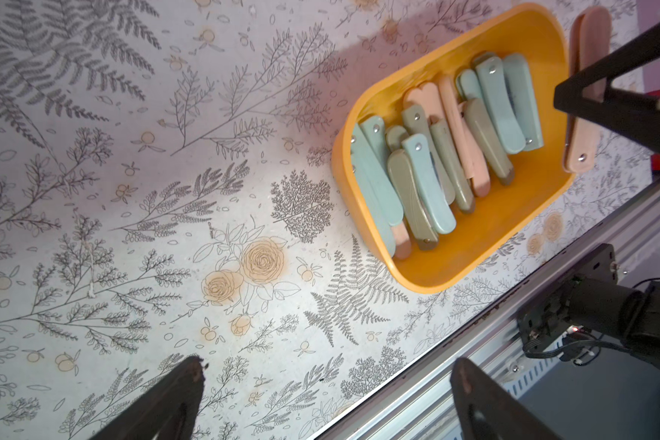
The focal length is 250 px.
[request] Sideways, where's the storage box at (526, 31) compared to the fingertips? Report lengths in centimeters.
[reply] right 17.9cm
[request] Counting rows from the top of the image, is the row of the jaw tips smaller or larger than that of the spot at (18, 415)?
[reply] smaller
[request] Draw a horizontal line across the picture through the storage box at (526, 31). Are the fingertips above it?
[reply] no
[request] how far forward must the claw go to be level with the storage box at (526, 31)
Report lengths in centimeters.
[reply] 22.0cm
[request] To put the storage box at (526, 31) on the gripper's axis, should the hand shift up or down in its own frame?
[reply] up
